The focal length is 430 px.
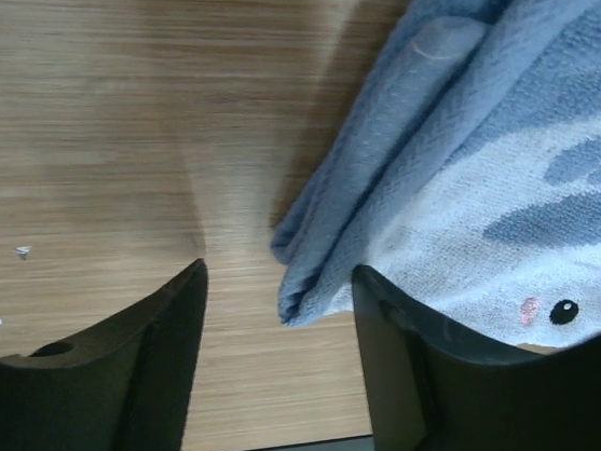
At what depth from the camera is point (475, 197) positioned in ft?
0.418

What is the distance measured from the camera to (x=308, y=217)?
13.0 cm

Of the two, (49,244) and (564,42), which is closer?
(564,42)

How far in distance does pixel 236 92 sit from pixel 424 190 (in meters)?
0.059

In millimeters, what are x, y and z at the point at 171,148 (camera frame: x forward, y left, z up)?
(115, 36, 21)

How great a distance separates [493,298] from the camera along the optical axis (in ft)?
0.554

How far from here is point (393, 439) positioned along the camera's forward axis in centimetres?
9.7

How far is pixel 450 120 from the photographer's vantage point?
0.100 metres

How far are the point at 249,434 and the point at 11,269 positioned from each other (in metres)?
0.268

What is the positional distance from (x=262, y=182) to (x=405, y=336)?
0.066 meters

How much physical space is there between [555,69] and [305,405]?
0.921ft

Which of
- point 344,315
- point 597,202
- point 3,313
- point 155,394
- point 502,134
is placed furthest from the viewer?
point 344,315

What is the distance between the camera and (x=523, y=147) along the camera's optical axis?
0.378ft

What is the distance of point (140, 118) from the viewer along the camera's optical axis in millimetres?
106

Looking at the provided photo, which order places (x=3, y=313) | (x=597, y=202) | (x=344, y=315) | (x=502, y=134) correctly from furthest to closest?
(x=344, y=315) > (x=3, y=313) > (x=597, y=202) > (x=502, y=134)

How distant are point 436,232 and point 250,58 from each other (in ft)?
0.261

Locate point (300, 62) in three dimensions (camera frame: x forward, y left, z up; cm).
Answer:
(10.2, 0.0, 4.0)

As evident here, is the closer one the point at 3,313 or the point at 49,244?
the point at 49,244

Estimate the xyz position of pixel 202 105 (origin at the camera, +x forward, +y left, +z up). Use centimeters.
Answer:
(10.6, 2.5, 3.1)

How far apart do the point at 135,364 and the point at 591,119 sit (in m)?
0.123

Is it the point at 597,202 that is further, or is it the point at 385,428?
the point at 597,202

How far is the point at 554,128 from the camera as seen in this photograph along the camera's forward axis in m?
0.112

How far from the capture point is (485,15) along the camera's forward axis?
88 mm
